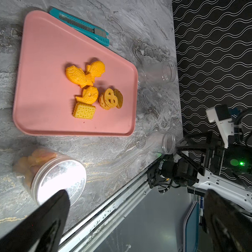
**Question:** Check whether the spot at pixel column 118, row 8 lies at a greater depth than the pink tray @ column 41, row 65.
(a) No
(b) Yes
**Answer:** (b) Yes

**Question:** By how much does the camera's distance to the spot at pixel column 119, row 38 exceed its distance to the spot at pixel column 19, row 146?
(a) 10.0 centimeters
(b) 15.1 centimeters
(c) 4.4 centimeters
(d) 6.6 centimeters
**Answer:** (b) 15.1 centimeters

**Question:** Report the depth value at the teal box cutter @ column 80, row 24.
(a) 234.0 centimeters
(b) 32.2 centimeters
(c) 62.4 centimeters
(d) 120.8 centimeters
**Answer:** (b) 32.2 centimeters

